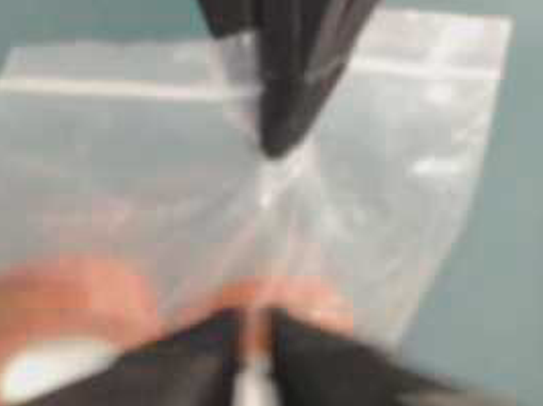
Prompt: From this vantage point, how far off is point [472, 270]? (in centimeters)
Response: 55.8 centimeters

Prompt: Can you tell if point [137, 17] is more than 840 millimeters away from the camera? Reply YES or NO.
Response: NO

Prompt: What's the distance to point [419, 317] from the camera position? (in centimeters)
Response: 53.0 centimeters

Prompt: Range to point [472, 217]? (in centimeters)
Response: 58.0 centimeters

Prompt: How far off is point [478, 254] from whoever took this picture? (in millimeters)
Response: 566 millimeters

